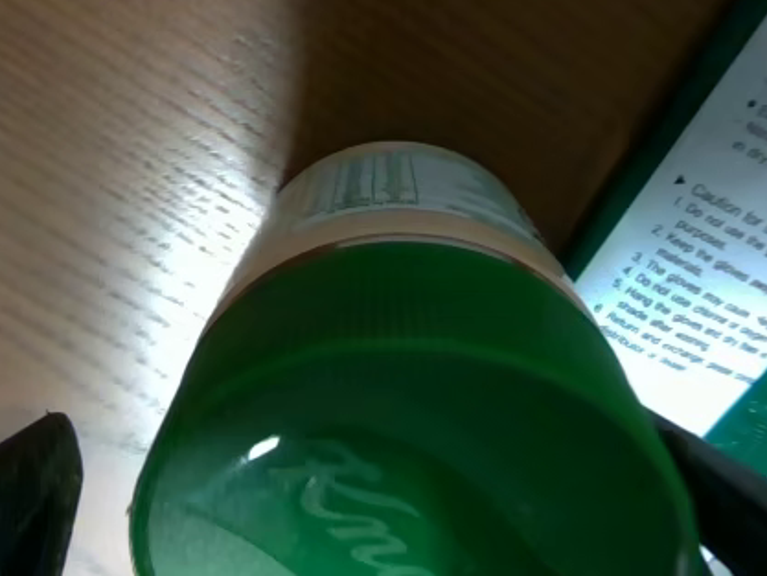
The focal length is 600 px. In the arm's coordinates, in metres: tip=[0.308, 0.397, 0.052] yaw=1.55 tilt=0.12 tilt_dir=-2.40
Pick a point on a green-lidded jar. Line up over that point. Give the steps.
Green-lidded jar: pixel (405, 435)
Going straight down, the gripper lands at: (349, 306)
Error right in the image ≈ 0.009 m
Error up in the image ≈ 0.026 m (measured parallel to the ground, though from here the point appears below the landing spot)
Image right, in the arm's axes = (cos(yaw), sin(yaw)) = (cos(1.55), sin(1.55)) = (0.021, 1.000)
Image up, in the arm's axes = (-sin(yaw), cos(yaw)) = (-1.000, 0.021)
Move = error right × image right + error up × image up = 0.009 × (0.021, 1.000) + 0.026 × (-1.000, 0.021) = (-0.026, 0.010) m
Goal = tip + move = (0.308, 0.397) + (-0.026, 0.010) = (0.282, 0.407) m
Distance to move = √((-0.026)² + 0.010²) = 0.028 m
Lined up to begin with (within 0.02 m)? 0.028 ≥ 0.02, so no
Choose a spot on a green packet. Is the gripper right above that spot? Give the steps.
Green packet: pixel (745, 256)
Going straight down, the gripper lands at: (349, 306)
Error right in the image ≈ 0.081 m
Error up in the image ≈ 0.022 m
Image right, in the arm's axes = (cos(yaw), sin(yaw)) = (cos(1.55), sin(1.55)) = (0.021, 1.000)
Image up, in the arm's axes = (-sin(yaw), cos(yaw)) = (-1.000, 0.021)
Move = error right × image right + error up × image up = 0.081 × (0.021, 1.000) + 0.022 × (-1.000, 0.021) = (-0.020, 0.081) m
Goal = tip + move = (0.308, 0.397) + (-0.020, 0.081) = (0.288, 0.478) m
Distance to move = √((-0.020)² + 0.081²) = 0.083 m
Lined up (within 0.02 m)? 0.083 ≥ 0.02, so no
